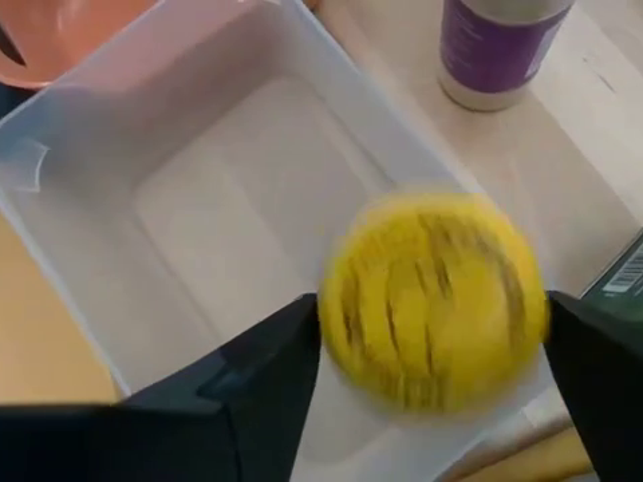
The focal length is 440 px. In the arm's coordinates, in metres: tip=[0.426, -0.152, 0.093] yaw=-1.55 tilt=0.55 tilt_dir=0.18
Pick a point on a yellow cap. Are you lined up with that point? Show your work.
Yellow cap: pixel (434, 315)
Where the gripper would land: (429, 316)
Gap right in the image ≈ 0.001 m
Gap up in the image ≈ 0.000 m
Image right, in the arm's axes = (cos(yaw), sin(yaw)) = (cos(-1.55), sin(-1.55)) = (0.021, -1.000)
Image up, in the arm's axes = (-sin(yaw), cos(yaw)) = (1.000, 0.021)
Move = gap right · image right + gap up · image up = 0.001 · (0.021, -1.000) + 0.000 · (1.000, 0.021) = (0.000, -0.001) m
Target = tip + move = (0.426, -0.152) + (0.000, -0.001) = (0.426, -0.153) m
Length of the move = √(0.000² + (-0.001)²) = 0.001 m
Lined up (within 0.02 m)? 0.001 < 0.02, so yes
